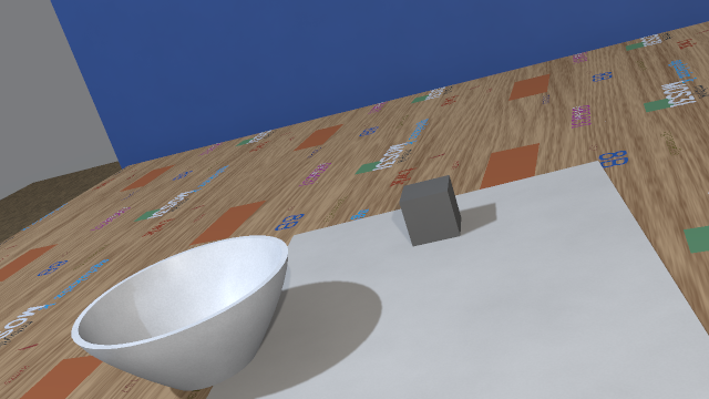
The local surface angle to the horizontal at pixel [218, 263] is 60 deg.
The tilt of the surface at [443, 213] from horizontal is 90 deg.
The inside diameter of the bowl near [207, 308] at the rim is 10 cm.
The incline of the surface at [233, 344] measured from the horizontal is 54 deg.
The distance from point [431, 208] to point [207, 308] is 13 cm.
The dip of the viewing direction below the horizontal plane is 17 deg.
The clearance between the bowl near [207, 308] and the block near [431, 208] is 8 cm.
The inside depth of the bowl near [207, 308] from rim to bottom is 4 cm.
